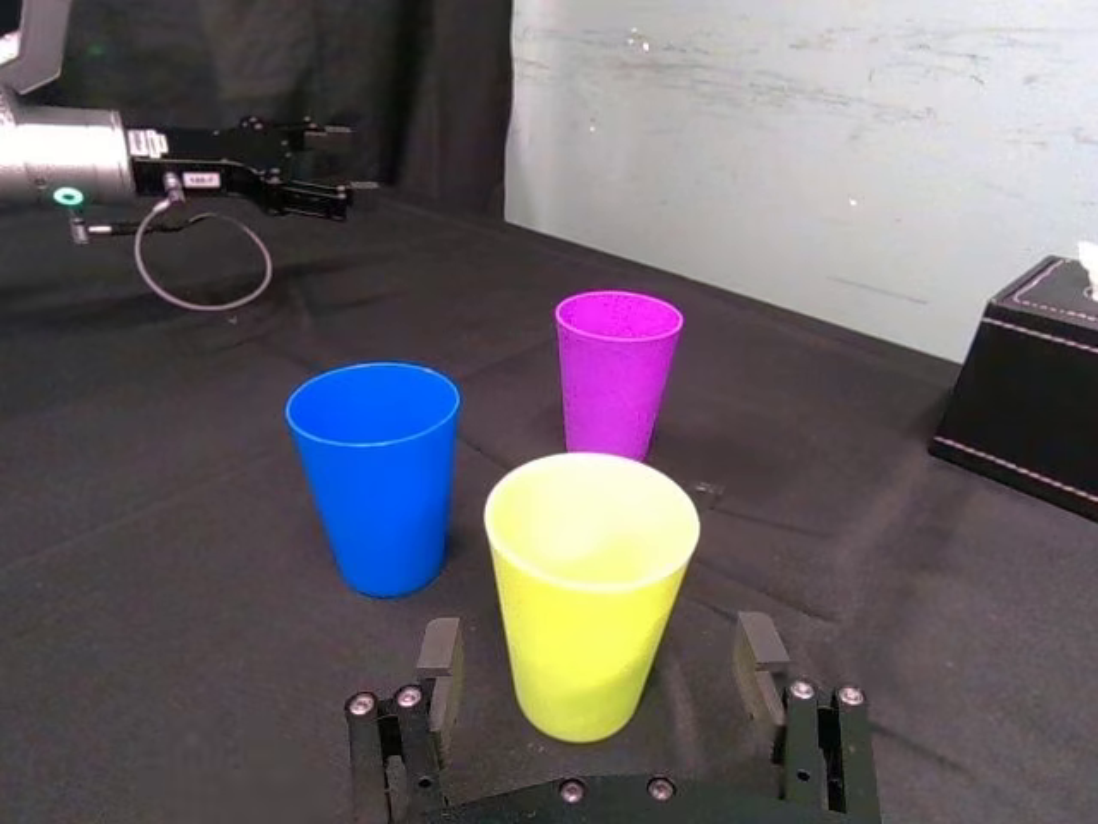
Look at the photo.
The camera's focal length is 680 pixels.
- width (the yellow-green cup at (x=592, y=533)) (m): 0.054
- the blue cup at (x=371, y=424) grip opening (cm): 5.4
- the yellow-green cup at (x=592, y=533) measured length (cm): 9.1
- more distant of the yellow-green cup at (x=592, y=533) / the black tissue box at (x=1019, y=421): black tissue box
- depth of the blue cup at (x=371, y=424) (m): 0.290
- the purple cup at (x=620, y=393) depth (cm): 32.7
